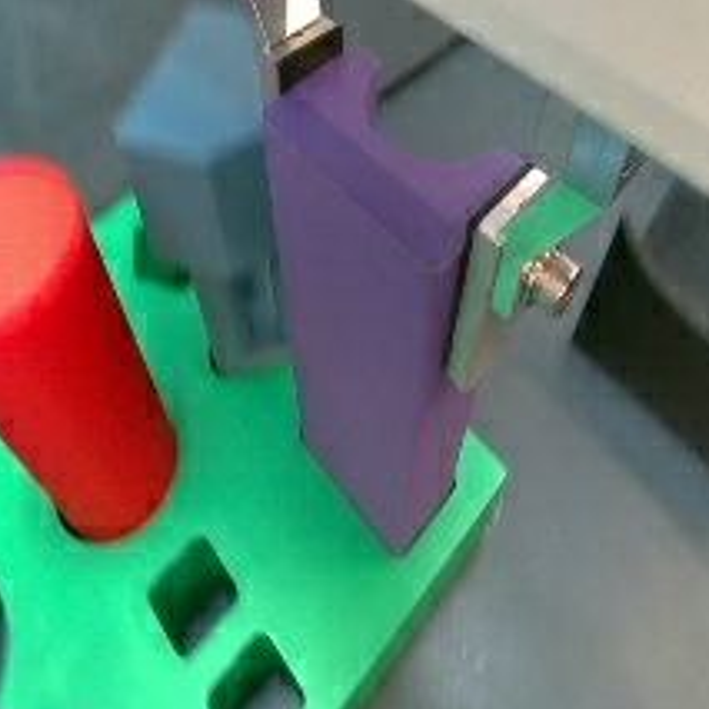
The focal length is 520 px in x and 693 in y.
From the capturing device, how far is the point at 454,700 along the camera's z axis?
22.5 centimetres

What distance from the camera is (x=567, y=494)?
0.27 metres

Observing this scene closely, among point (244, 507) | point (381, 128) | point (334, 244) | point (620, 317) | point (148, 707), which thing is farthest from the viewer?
point (381, 128)

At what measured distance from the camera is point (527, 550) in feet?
0.84

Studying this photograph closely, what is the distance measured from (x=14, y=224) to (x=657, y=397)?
0.30 m

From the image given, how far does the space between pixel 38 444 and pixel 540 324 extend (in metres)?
0.27

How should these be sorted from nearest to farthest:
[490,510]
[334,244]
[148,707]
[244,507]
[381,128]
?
1. [334,244]
2. [148,707]
3. [244,507]
4. [490,510]
5. [381,128]

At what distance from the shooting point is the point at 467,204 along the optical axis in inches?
4.60

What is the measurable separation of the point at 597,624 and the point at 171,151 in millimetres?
235

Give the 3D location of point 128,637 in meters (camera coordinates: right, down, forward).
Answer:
(-0.084, 0.079, 0.190)

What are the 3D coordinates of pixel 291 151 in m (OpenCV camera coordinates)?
(-0.016, -0.039, 0.134)

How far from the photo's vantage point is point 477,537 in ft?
0.80

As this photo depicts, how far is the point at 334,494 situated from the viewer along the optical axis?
0.22 m

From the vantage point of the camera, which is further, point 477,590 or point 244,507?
point 477,590

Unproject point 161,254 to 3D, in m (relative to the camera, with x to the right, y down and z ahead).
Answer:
(-0.071, -0.028, 0.191)

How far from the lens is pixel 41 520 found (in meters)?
0.21

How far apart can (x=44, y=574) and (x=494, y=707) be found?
19.1cm

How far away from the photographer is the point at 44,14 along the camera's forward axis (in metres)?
0.30

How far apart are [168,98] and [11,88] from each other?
18.9 cm

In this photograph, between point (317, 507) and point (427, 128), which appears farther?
point (427, 128)

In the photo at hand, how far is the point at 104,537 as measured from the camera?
0.20 metres

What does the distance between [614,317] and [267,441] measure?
0.19 meters
